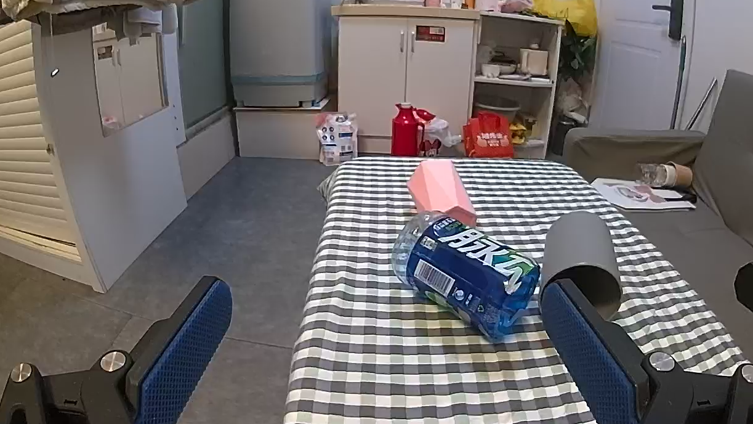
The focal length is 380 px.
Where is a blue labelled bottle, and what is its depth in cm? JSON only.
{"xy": [473, 275], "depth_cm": 26.1}
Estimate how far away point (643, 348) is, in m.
0.237
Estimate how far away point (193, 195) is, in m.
1.562
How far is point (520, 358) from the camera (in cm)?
25.1
